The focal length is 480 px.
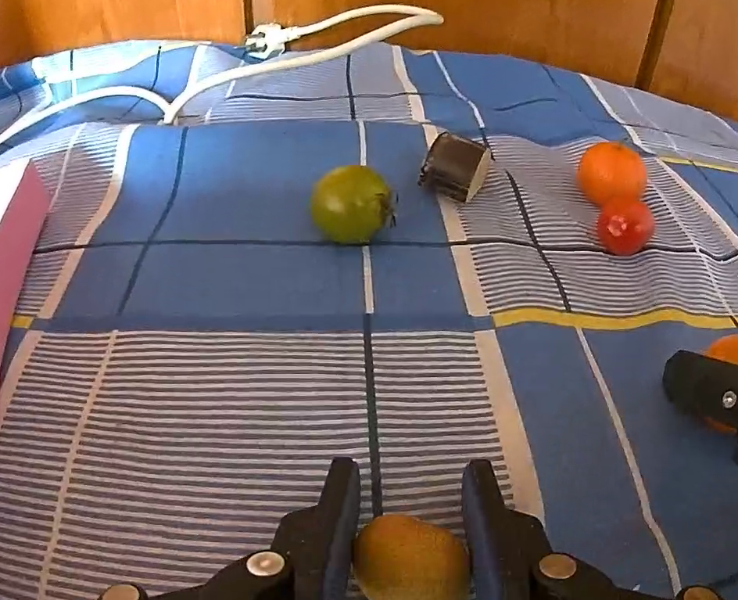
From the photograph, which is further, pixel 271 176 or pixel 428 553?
pixel 271 176

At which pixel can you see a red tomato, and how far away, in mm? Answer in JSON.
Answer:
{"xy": [625, 225], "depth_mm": 194}

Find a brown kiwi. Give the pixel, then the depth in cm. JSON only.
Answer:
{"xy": [410, 567], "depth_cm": 8.9}

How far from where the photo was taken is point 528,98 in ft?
1.055

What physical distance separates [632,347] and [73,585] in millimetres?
199

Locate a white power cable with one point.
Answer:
(288, 41)

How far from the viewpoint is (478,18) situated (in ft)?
1.226

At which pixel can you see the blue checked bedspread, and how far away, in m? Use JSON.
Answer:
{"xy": [272, 397], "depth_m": 0.143}

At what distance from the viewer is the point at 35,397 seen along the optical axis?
0.135 meters

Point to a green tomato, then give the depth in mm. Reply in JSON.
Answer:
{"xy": [352, 203], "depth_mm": 185}

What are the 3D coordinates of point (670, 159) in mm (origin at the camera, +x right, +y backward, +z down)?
(213, -286, -107)

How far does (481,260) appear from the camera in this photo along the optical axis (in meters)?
0.195

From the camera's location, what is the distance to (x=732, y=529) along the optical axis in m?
0.103

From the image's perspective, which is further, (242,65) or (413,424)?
(242,65)

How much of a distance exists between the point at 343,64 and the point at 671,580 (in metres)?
0.362

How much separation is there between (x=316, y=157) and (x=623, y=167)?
158 mm

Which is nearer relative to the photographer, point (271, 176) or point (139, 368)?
point (139, 368)

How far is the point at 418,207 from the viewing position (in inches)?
8.64

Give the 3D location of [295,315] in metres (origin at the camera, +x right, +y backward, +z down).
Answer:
(-0.026, -0.168, 0.005)

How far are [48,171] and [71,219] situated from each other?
5.4 centimetres

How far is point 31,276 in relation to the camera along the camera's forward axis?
0.180 meters

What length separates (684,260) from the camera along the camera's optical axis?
202 millimetres
